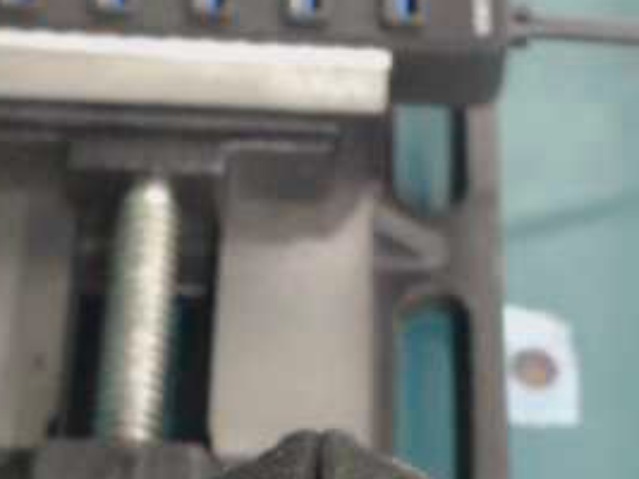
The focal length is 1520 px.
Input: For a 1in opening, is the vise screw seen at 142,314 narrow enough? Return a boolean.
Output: True
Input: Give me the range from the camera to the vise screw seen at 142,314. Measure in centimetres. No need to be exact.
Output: 29cm from the camera.
